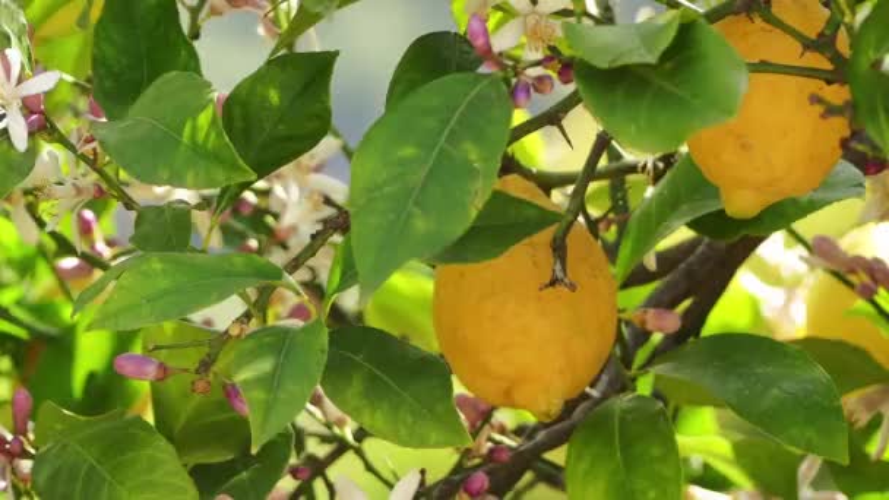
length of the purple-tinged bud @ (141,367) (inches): 0.8
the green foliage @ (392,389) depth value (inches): 31.5
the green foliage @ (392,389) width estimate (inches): 1.3
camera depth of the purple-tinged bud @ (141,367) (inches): 34.0
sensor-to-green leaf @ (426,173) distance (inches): 27.6
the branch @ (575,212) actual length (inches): 2.2
